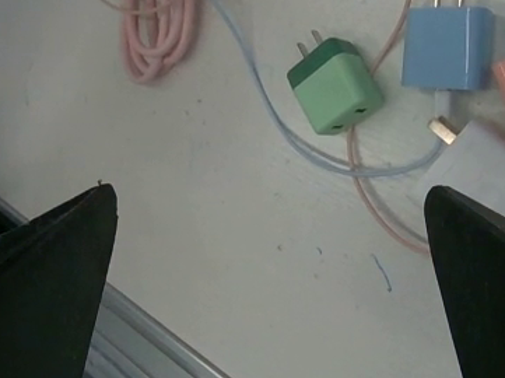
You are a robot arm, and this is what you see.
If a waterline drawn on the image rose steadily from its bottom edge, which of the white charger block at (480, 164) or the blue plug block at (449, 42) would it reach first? the white charger block
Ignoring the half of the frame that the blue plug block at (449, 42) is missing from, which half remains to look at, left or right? right
